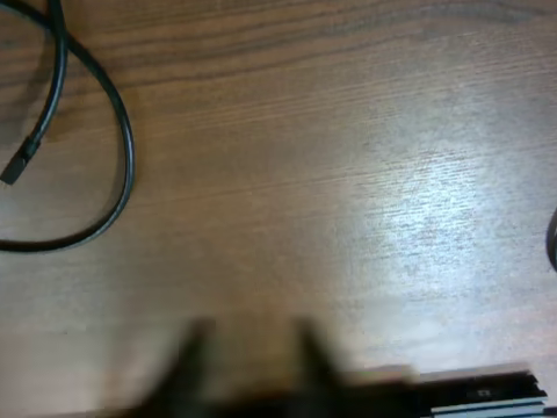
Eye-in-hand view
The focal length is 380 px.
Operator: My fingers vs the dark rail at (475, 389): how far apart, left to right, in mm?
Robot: 213mm right
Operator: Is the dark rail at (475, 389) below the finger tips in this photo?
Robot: yes
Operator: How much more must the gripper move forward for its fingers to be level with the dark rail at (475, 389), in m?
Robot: ~0.181m
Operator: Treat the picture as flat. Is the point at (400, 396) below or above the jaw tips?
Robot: below
